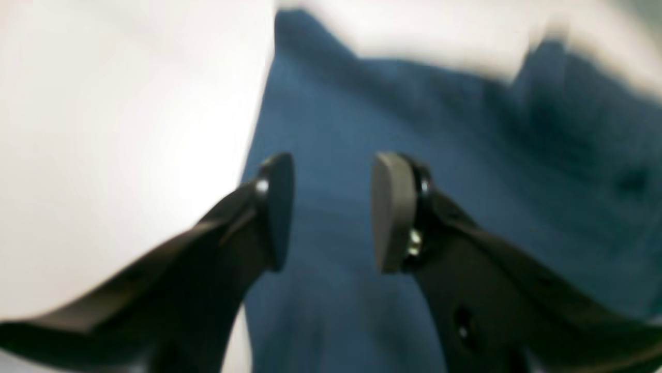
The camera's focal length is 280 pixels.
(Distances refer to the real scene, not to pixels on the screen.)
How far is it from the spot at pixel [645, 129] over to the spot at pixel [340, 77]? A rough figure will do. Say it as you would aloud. Thirteen inches.
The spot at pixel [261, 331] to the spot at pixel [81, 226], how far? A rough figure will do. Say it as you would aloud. Six inches.
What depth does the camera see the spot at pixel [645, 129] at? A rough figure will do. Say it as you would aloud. Twelve inches.
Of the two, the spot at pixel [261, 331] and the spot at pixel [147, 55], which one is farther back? The spot at pixel [147, 55].
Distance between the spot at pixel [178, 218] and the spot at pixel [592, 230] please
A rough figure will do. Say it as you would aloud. Fourteen inches.
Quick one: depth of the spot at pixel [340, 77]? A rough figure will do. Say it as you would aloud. Eleven inches.
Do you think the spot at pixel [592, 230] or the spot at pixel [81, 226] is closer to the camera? The spot at pixel [81, 226].
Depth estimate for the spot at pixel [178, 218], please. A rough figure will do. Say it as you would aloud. Nine inches.
